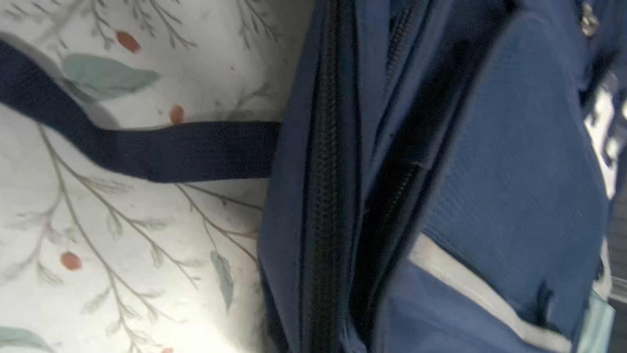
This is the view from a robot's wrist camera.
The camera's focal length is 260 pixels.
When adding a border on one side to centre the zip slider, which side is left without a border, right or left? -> Left.
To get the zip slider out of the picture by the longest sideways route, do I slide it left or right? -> Left.
